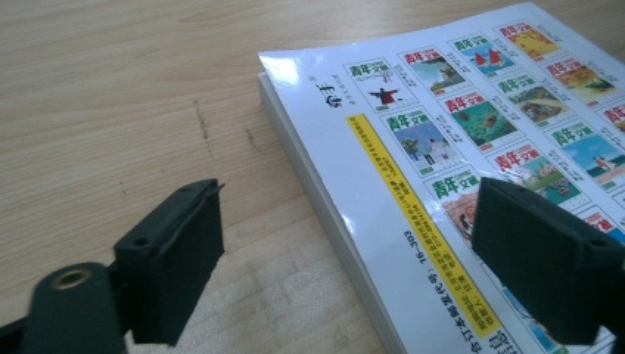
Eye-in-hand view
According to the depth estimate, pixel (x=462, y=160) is 13 cm from the camera.
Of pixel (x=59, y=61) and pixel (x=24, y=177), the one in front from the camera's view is pixel (x=24, y=177).
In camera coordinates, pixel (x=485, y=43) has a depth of 18 cm.
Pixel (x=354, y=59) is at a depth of 16 cm.
